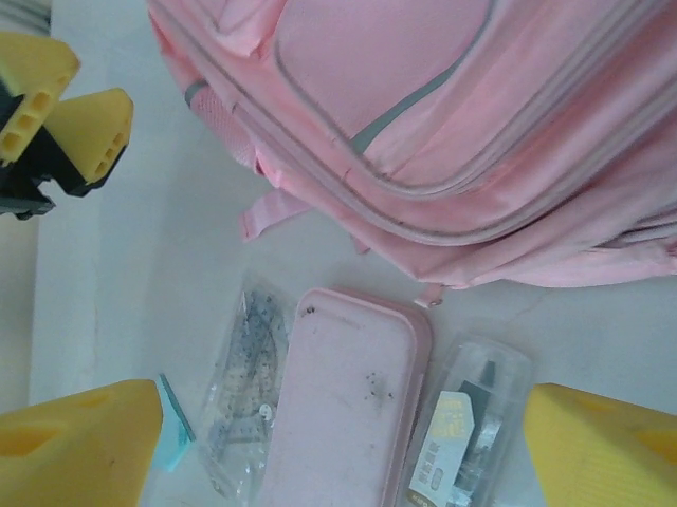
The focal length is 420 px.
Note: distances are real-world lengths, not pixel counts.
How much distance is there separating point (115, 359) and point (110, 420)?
0.456 m

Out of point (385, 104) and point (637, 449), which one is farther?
point (385, 104)

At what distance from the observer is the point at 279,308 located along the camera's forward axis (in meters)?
0.321

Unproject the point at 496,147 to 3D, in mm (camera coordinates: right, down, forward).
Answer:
(60, -40, 154)

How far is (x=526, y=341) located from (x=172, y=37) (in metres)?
0.319

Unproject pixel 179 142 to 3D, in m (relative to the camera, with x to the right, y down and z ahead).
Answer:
(-0.157, -0.111, 0.413)

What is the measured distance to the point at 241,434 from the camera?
1.109 ft

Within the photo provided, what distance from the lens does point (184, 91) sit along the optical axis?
32.6cm

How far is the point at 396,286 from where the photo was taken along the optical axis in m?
0.261

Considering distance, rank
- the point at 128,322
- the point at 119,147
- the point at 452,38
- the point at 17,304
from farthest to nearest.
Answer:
the point at 17,304 > the point at 128,322 > the point at 119,147 > the point at 452,38

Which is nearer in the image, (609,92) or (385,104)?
(609,92)

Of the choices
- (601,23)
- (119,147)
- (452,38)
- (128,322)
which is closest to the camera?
(601,23)

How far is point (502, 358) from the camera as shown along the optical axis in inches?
8.73

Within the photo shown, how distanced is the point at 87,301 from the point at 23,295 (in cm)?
23.2

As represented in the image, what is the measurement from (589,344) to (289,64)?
0.206m

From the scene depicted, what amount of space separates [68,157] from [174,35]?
118 millimetres

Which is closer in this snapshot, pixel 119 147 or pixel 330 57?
pixel 330 57

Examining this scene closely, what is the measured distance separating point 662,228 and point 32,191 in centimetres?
32.2

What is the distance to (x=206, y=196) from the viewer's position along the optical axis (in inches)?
15.05

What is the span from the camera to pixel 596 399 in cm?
7.8

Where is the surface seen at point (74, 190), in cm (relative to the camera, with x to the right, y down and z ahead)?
(-18.0, -4.3, 28.3)

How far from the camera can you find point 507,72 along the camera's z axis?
6.11 inches

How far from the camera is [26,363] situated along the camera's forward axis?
62.7cm
